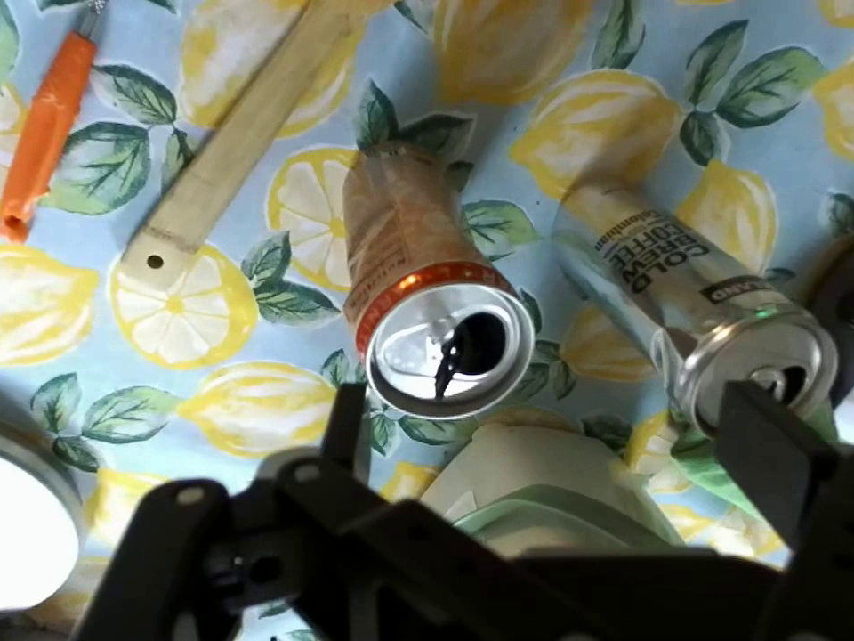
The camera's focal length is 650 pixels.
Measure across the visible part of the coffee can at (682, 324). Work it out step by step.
Actual size ≈ 14.9 cm
Edges: (554, 232), (813, 418)
Apparent size = √((813 - 554)² + (418 - 232)²) = 319 px
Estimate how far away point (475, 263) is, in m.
0.199
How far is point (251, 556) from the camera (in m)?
0.113
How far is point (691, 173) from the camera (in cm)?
35.3
